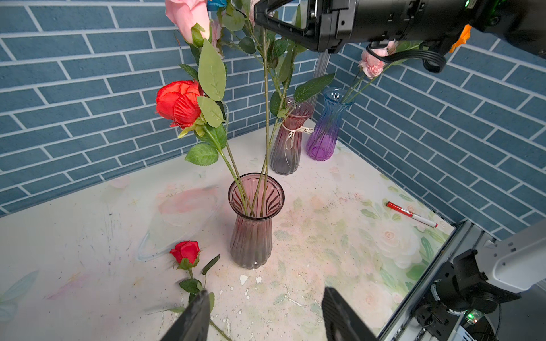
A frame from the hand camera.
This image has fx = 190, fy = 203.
I need the actual distance from the point at (463, 240) to the point at (386, 283), not the on-screen one. No need to be exact.
Approximately 323 mm.
Distance of the point at (290, 259) from the lens? No need to be exact.
I'd estimate 488 mm.
what depth is the point at (386, 283) at
No need to be exact.
Looks like 475 mm.
If you measured from the camera, would the point at (106, 232) or the point at (463, 240) be closer?
I'd say the point at (106, 232).
